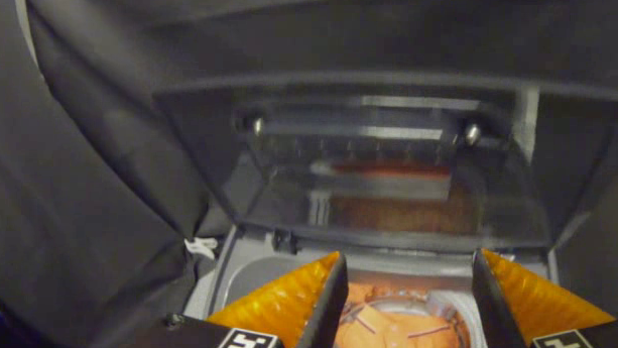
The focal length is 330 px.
1. depth check: the spot at column 199, row 230 beyond the spot at column 439, row 155?
yes
2. Give the pixel coordinates of a top-loading washing machine.
column 367, row 268
